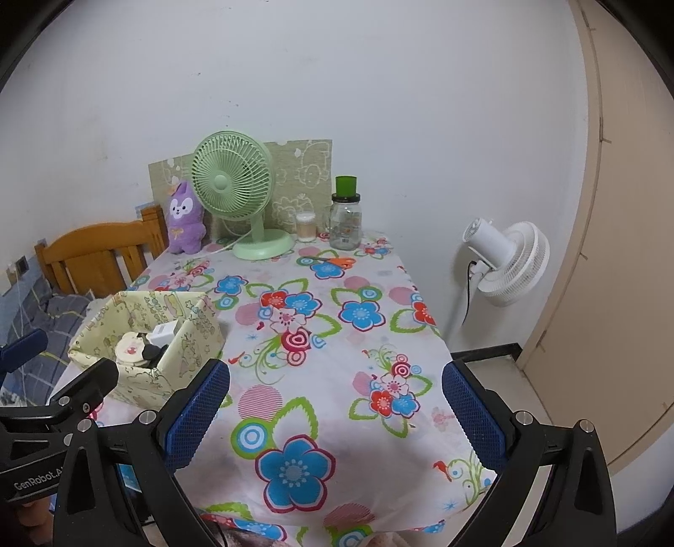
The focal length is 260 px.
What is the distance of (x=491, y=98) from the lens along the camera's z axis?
544 mm

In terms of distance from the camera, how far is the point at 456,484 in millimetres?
198

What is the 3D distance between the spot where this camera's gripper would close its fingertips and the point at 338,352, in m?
0.25

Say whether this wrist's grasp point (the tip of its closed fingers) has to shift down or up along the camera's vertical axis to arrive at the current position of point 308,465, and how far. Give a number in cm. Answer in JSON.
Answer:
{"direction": "down", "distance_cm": 15.3}

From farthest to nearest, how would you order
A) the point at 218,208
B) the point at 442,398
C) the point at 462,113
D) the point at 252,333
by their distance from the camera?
the point at 462,113
the point at 218,208
the point at 252,333
the point at 442,398

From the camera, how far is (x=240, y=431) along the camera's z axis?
25.9cm

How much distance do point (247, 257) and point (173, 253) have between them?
277 mm

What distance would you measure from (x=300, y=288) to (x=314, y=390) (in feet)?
0.81

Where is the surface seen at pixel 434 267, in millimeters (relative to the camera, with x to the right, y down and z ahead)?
(356, -75, 879)

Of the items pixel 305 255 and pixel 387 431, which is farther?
pixel 305 255

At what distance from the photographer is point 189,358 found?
10.78 inches

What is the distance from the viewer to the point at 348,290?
20.27 inches

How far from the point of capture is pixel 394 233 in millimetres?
804

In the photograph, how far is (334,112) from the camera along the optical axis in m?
0.60

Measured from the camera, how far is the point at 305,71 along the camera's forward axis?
1.707 feet

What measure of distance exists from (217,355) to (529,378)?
147.6 cm

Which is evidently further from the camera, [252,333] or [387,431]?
[252,333]

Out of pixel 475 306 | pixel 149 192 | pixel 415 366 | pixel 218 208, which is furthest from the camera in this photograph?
pixel 475 306

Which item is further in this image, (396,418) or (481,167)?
(481,167)

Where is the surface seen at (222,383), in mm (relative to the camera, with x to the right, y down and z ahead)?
(-48, 41, 99)

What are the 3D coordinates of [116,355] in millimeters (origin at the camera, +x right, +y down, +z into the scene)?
(-327, 101, 276)

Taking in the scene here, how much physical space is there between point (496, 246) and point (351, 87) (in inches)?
23.93

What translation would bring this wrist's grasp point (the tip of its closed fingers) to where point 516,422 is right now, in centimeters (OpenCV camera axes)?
(5.7, 0.6, -7.0)

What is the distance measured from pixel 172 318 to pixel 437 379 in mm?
407

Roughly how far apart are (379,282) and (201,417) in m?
0.48

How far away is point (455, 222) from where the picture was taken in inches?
31.14

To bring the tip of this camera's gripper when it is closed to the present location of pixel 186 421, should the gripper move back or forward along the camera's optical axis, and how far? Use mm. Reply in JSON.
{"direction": "back", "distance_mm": 62}
